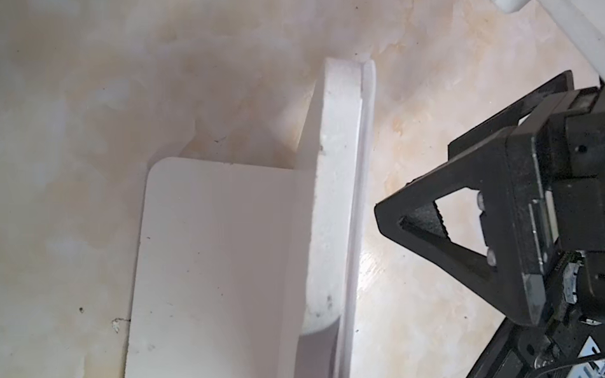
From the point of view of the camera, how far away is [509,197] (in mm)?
145

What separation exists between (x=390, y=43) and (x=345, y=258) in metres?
0.29

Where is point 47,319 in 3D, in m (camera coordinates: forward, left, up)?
(0.262, 0.146, -0.070)

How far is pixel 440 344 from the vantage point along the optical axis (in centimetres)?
35.4

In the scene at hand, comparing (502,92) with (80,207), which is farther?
(502,92)

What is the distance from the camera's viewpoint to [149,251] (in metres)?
0.28

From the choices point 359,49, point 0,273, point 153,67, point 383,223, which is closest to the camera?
point 383,223

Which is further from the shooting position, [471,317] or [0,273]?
[471,317]

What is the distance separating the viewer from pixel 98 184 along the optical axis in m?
0.27

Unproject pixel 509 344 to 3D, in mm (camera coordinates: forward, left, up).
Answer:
(377, -191, -133)

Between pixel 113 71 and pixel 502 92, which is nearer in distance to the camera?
pixel 113 71

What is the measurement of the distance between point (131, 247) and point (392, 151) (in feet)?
0.66

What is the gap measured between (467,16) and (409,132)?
0.12m

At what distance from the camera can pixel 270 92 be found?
12.23 inches

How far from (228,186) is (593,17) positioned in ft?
0.73

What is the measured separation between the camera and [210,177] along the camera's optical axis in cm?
29.0

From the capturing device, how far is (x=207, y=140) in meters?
0.30

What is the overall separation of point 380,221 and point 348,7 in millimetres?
201

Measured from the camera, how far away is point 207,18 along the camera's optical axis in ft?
0.98

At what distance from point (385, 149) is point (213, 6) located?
0.16 metres

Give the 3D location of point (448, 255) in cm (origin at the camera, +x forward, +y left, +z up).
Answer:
(17.7, -6.3, -2.6)

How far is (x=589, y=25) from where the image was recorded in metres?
0.15

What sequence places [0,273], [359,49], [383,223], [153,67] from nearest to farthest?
[383,223] < [0,273] < [153,67] < [359,49]
